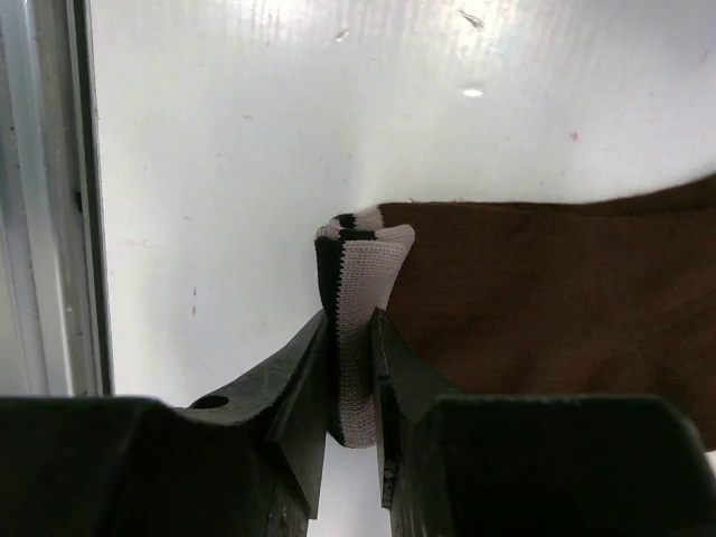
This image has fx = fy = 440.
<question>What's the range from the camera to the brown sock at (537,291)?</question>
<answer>I'd say 0.160 m.</answer>
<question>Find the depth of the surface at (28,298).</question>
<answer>Depth: 0.164 m.</answer>
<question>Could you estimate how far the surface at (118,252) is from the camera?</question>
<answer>The depth is 0.161 m.</answer>
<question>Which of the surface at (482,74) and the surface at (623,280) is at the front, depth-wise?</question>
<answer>That's the surface at (482,74).</answer>
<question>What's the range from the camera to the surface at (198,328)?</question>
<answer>The surface at (198,328) sits about 0.172 m away.</answer>
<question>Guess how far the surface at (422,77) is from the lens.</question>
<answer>I'd estimate 0.138 m.</answer>
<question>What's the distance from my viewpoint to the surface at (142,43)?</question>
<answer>The surface at (142,43) sits about 0.135 m away.</answer>
